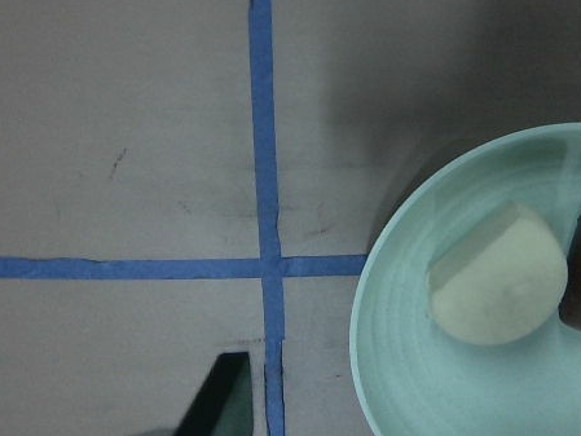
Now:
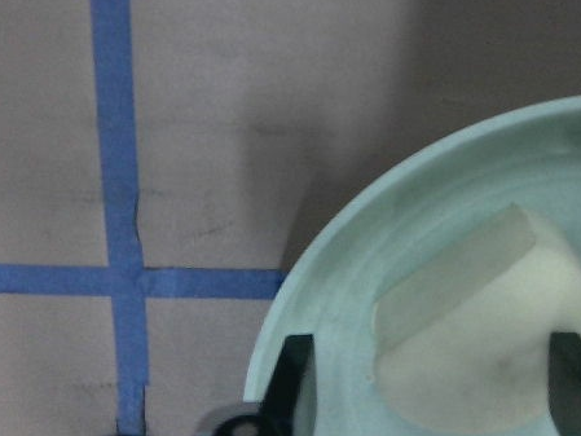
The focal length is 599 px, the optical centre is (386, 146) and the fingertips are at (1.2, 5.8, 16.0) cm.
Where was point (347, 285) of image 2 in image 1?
[409, 260]
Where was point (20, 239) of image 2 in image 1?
[208, 243]
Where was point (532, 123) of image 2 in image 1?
[513, 145]
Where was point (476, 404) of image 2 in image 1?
[494, 319]
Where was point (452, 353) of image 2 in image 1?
[476, 287]
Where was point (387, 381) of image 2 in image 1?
[438, 309]
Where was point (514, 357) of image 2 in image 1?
[513, 287]
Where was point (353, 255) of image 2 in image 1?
[411, 240]
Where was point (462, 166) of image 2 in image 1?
[473, 177]
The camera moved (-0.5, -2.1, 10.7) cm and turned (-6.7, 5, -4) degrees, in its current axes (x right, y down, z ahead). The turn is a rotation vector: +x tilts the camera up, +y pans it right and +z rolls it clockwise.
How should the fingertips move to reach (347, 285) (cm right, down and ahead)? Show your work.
Same point in image 1: (409, 260)
Lens distortion: small
With the camera's turn undone = (409, 260) rotated by (6.7, -5, 4) degrees = (351, 188)
Shift in y = 188 − 285 = -97 px
Pixels from centre = 188 − 146 = 42 px
Depth = (focal length × move down − pixels from centre × move ahead) / shift = (599 × (-2.1) − 42 × 10.7) / (-97) = (-1257.9 − 449.4) / (-97) = -1707.3 / (-97) = 17.6 cm
Right of the camera = (x − centre x) × depth / focal length = (347 − 386) × 17.6 / 599 = -1.1 cm
Down from the camera = (y − centre y) × depth / focal length = (285 − 146) × 17.6 / 599 = 4.1 cm
From the fingertips = (right, down, depth) − fingertips = (-1.1, 4.1, 17.6) − (1.2, 5.8, 16.0) = (-2.3, -1.7, 1.6) cm
Would closing now pinch that exact spot? no
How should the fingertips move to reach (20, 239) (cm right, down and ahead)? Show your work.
Same point in image 1: (208, 243)
Lens distortion: small
With the camera's turn undone = (208, 243) rotated by (6.7, -5, 4) degrees = (148, 159)
Shift in x = 148 − 20 = 128 px
Pixels from centre = 148 − 386 = -238 px
Depth = (focal length × move right − pixels from centre × move ahead) / shift = (599 × (-0.5) − (-238) × 10.7) / 128 = (-299.5 − (-2546.6)) / 128 = 2247.1 / 128 = 17.6 cm
Right of the camera = (x − centre x) × depth / focal length = (20 − 386) × 17.6 / 599 = -10.8 cm
Down from the camera = (y − centre y) × depth / focal length = (239 − 146) × 17.6 / 599 = 2.7 cm
From the fingertips = (right, down, depth) − fingertips = (-10.8, 2.7, 17.6) − (1.2, 5.8, 16.0) = (-12.0, -3.1, 1.6) cm
Would closing now pinch that exact spot? no
